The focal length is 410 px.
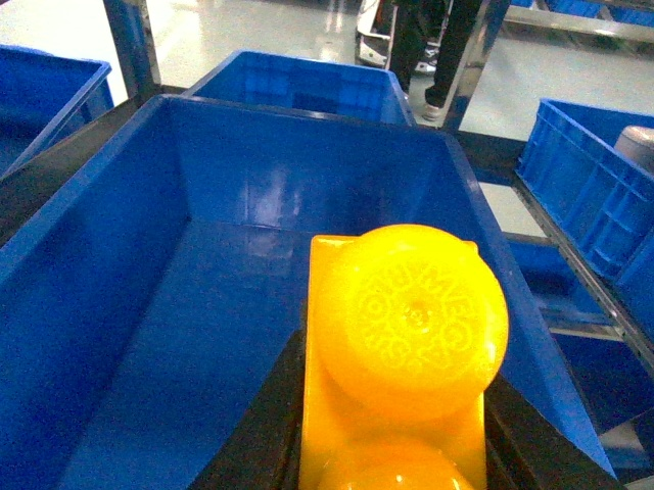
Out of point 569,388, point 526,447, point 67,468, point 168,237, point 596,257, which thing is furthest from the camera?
point 596,257

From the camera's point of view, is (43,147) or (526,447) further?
(43,147)

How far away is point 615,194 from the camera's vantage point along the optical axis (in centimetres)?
61.9

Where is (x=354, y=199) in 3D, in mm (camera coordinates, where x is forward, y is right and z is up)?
(553, 24, 72)

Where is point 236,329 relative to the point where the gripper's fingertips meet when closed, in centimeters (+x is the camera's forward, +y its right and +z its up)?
(34.6, -11.6, -5.9)

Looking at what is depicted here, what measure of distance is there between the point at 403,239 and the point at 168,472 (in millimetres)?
347

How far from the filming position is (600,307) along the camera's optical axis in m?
0.645

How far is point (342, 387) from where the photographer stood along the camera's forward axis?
67 millimetres

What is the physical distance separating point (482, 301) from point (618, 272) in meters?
0.675

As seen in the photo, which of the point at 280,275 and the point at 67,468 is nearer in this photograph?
the point at 67,468

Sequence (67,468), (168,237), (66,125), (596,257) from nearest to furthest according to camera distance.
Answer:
(67,468) < (168,237) < (596,257) < (66,125)

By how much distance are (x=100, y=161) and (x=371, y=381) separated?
1.210 feet

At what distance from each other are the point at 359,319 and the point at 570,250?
2.553 ft

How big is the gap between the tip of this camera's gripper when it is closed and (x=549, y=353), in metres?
0.204

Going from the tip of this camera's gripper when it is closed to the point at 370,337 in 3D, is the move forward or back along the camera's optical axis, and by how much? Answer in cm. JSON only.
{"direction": "back", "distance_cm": 3.7}

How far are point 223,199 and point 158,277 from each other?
139 millimetres

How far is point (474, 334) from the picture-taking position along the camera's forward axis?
6.4 cm

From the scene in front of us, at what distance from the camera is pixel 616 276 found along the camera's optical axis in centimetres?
61.3

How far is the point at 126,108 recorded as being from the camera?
0.669m

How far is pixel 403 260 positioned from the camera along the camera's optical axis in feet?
0.217

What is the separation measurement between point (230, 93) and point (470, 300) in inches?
30.88

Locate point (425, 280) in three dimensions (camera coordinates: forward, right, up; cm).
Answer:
(6.5, 1.4, -0.4)

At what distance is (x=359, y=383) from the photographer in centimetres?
6.4

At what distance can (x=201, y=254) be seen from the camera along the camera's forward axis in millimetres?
528

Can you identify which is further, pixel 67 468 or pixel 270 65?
pixel 270 65

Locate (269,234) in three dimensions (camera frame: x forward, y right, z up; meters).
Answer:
(0.572, -0.092, 0.026)

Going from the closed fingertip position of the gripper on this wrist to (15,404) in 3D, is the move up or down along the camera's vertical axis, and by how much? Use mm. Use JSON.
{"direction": "down", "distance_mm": 75}
